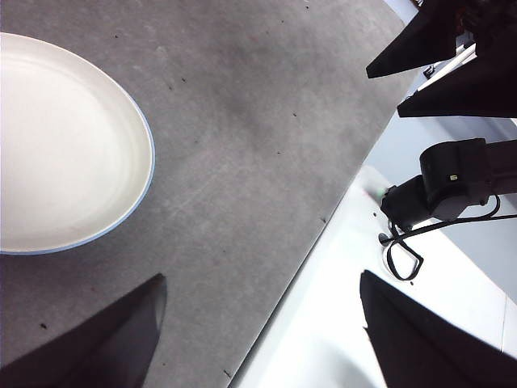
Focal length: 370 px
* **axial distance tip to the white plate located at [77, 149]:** 225mm.
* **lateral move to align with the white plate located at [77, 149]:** 171mm to the left.
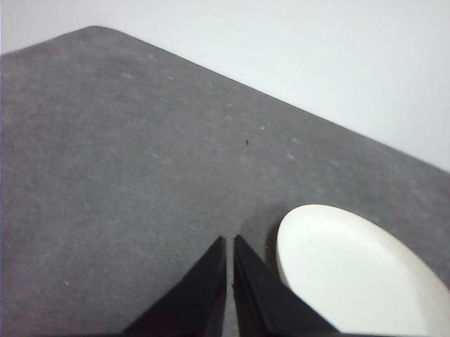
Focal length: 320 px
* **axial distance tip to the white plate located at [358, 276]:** 169mm.
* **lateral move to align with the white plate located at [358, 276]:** 133mm to the right.
